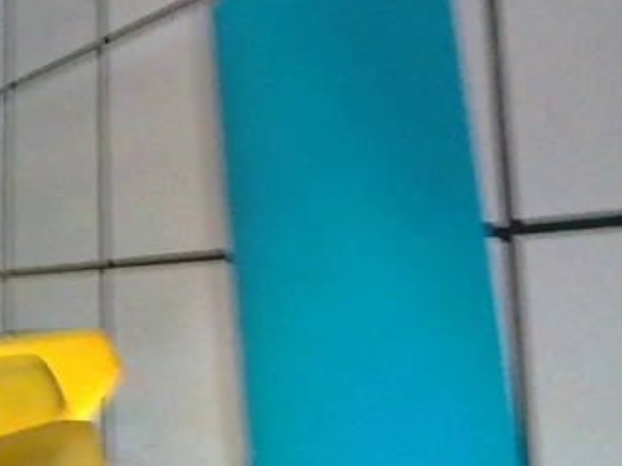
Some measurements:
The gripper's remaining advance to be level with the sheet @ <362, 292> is 11 cm.
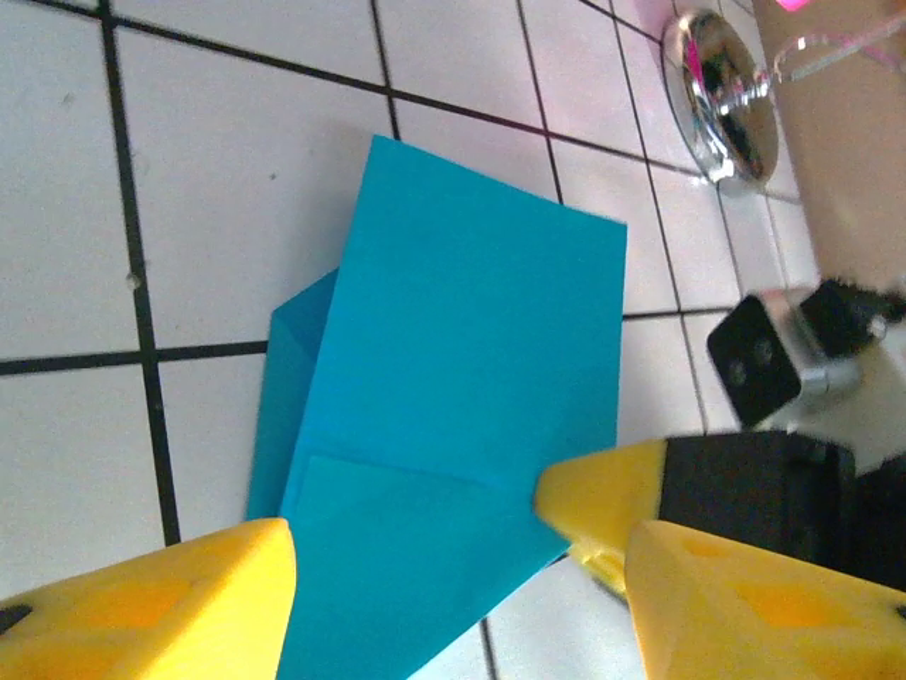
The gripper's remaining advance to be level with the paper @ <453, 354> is 8 cm.
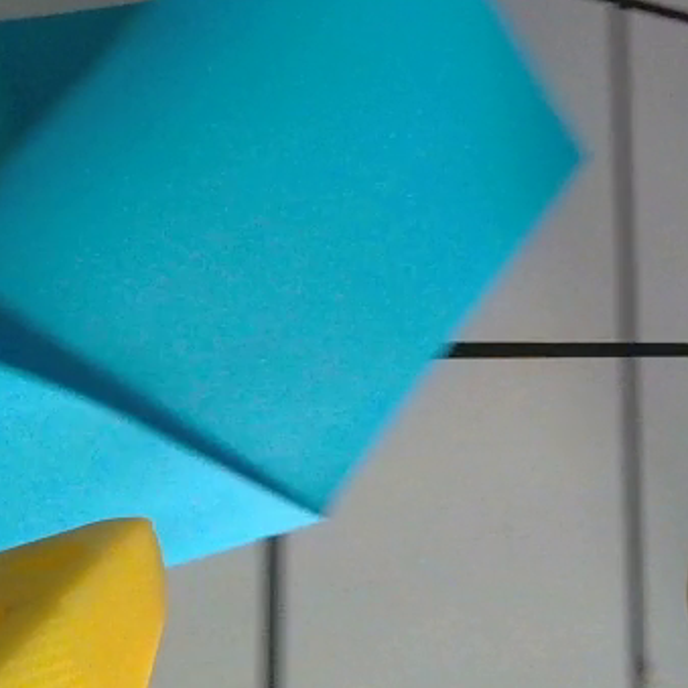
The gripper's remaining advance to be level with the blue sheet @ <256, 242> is 7 cm.
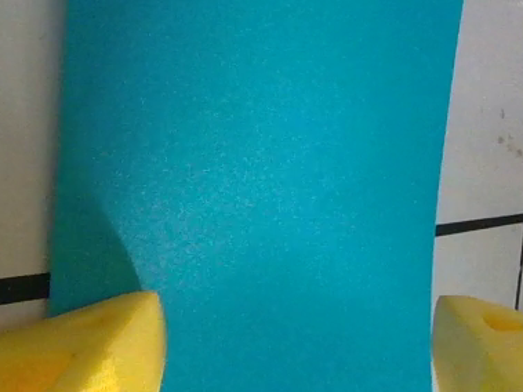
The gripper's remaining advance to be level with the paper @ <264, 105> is 3 cm.
